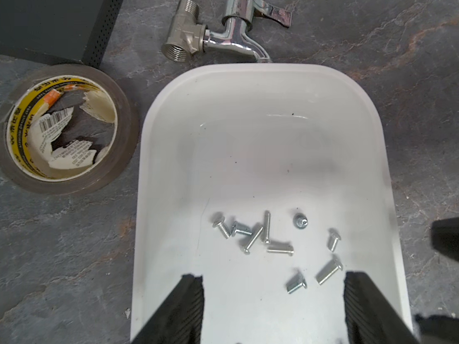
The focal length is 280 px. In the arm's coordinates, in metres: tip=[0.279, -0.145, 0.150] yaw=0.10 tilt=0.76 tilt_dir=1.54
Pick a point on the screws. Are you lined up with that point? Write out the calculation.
Screws: at (267, 237)
Going straight down, the gripper lands at: (250, 250)
Gap right in the image ≈ 0.013 m
Gap up in the image ≈ 0.009 m
Image right, in the arm's axes = (cos(yaw), sin(yaw)) = (cos(0.10), sin(0.10)) = (0.995, 0.100)
Image up, in the arm's axes = (-sin(yaw), cos(yaw)) = (-0.100, 0.995)
Move = gap right × image right + gap up × image up = 0.013 × (0.995, 0.100) + 0.009 × (-0.100, 0.995) = (0.012, 0.010) m
New position = tip + move = (0.279, -0.145) + (0.012, 0.010) = (0.291, -0.135) m
Distance to move = √(0.012² + 0.010²) = 0.016 m
Lined up (within 0.02 m)? 0.016 < 0.02, so yes
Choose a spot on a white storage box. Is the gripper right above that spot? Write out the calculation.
White storage box: at (256, 151)
Going straight down, the gripper lands at: (250, 250)
Gap right in the image ≈ 0.005 m
Gap up in the image ≈ 0.077 m
Image right, in the arm's axes = (cos(yaw), sin(yaw)) = (cos(0.10), sin(0.10)) = (0.995, 0.100)
Image up, in the arm's axes = (-sin(yaw), cos(yaw)) = (-0.100, 0.995)
Move = gap right × image right + gap up × image up = 0.005 × (0.995, 0.100) + 0.077 × (-0.100, 0.995) = (-0.003, 0.077) m
New position = tip + move = (0.279, -0.145) + (-0.003, 0.077) = (0.276, -0.068) m
Distance to move = √((-0.003)² + 0.077²) = 0.077 m
Lined up (within 0.02 m)? 0.077 ≥ 0.02, so no
